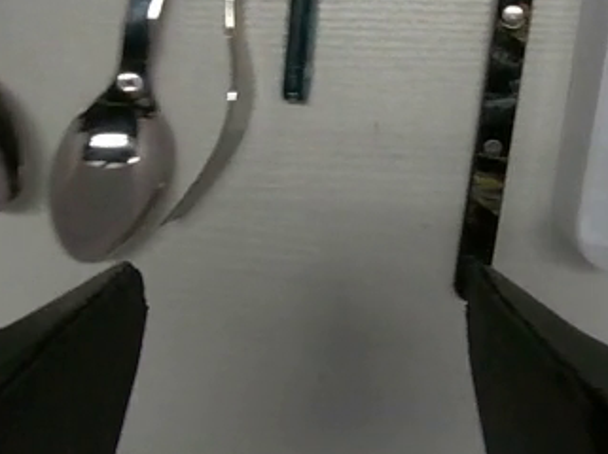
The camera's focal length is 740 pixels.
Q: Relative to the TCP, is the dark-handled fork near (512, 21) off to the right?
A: yep
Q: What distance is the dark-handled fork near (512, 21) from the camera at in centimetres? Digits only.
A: 25.8
